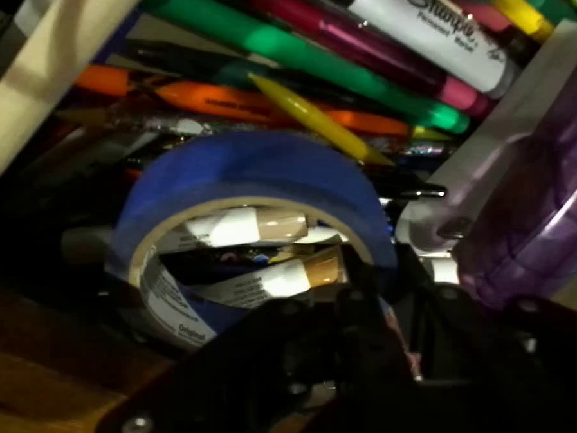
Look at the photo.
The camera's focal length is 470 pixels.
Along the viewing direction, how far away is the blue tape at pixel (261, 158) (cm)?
Depth: 12.9 centimetres.
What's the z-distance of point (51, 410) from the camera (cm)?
12.5 centimetres from the camera.
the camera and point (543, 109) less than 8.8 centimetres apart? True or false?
False
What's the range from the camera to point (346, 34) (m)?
0.163 metres.
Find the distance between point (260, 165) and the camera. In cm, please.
Estimated at 12.7 centimetres.
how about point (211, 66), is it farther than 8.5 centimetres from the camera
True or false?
True
